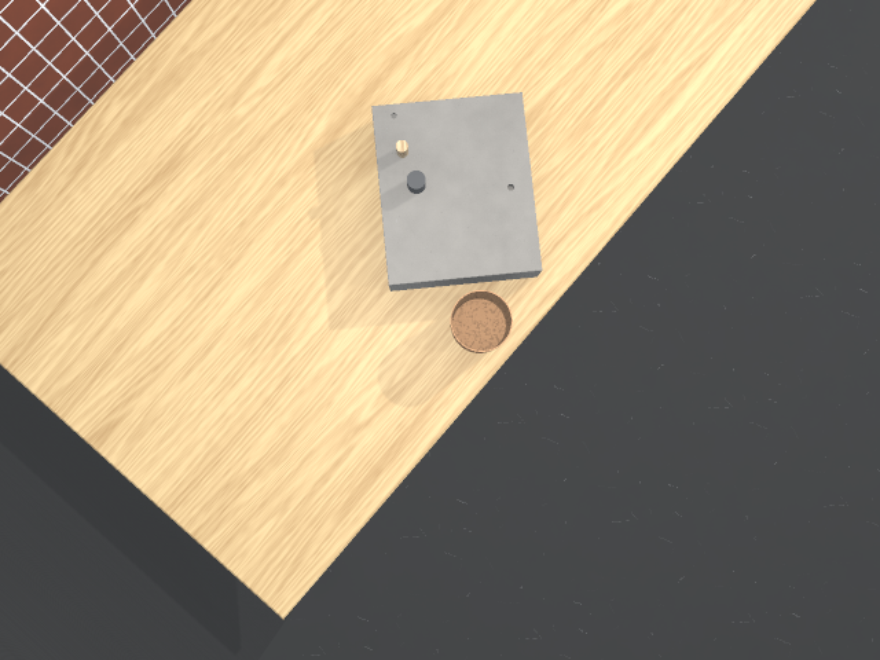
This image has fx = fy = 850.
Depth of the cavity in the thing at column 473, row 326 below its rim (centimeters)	4.3
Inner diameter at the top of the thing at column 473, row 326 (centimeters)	5.9
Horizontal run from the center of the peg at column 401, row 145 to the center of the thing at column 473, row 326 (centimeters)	18.9
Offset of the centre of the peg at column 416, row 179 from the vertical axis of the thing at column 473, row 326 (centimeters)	15.3
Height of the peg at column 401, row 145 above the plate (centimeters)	2.0
